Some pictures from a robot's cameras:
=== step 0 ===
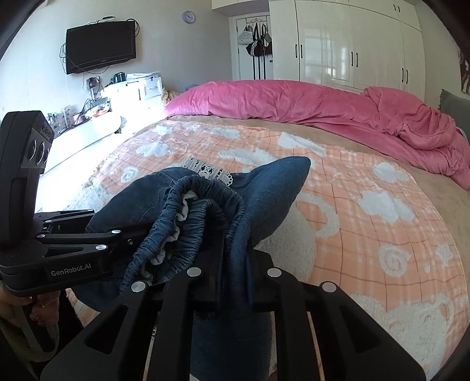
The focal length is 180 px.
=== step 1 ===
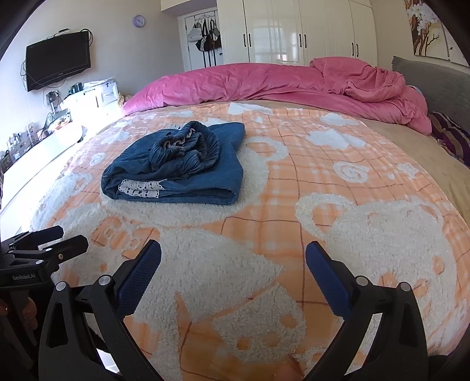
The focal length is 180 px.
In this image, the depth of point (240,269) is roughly 13.7 cm.
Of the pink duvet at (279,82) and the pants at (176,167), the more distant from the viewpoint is the pink duvet.
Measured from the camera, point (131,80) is 173.8 cm away.
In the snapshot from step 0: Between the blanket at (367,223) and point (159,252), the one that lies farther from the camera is the blanket at (367,223).
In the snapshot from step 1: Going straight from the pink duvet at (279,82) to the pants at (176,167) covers 71.7 cm.
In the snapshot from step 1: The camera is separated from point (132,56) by 159.4 cm.
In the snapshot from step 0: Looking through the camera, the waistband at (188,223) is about 11.3 cm away.
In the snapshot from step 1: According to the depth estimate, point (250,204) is 20.1 cm from the camera.
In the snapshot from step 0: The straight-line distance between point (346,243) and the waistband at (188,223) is 22.5 cm.
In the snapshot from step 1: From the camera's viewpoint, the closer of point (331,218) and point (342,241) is point (342,241).
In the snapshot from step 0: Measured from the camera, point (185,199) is 12.1 cm away.
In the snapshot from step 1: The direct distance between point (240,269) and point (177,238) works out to 7.1 cm.
